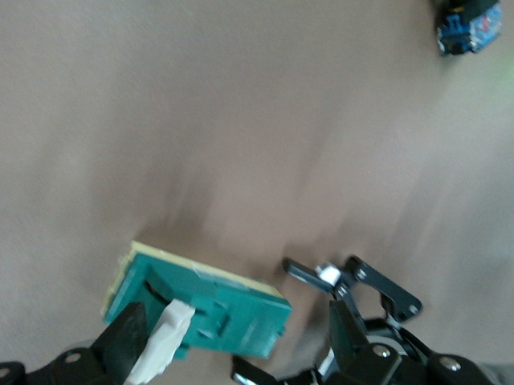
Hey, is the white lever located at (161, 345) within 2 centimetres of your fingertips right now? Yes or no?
No.
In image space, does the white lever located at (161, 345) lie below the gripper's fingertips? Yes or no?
Yes.
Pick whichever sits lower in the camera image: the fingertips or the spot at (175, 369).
The spot at (175, 369).
